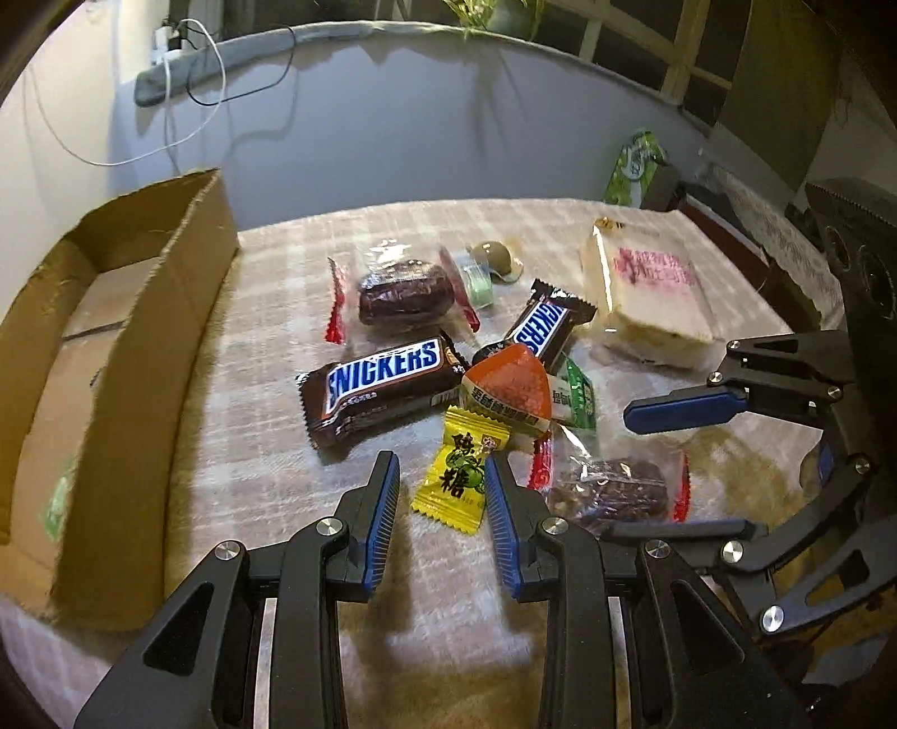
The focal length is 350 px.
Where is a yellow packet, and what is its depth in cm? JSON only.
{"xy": [449, 494], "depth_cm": 13.0}
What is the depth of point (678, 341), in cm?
17.3
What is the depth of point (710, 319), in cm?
18.1
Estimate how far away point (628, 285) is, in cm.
19.0
